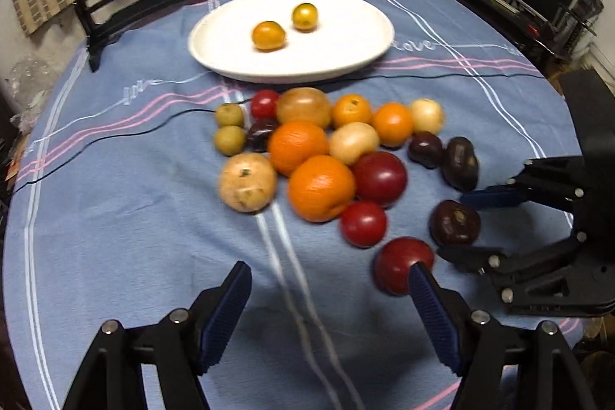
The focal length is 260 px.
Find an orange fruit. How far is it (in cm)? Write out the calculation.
Position in the image: (323, 184)
Edges: (296, 213), (344, 165)
Apparent size = sqrt((344 - 296)^2 + (213 - 165)^2) = 68 px
Actual size: about 4.5 cm
Depth = focal length * actual size / apparent size = 260 * 4.5 / 68 = 17.2 cm
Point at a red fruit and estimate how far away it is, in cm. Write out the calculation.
Position in the image: (363, 220)
Edges: (340, 224), (387, 224)
Apparent size = 387 - 340 = 47 px
Actual size: about 3.1 cm
Depth = focal length * actual size / apparent size = 260 * 3.1 / 47 = 17.1 cm
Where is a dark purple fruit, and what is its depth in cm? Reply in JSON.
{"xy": [454, 222], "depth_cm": 17.7}
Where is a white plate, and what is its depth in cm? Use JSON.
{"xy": [353, 32], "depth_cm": 30.2}
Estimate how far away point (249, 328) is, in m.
0.150
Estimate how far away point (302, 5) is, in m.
0.274
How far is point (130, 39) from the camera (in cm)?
30.8
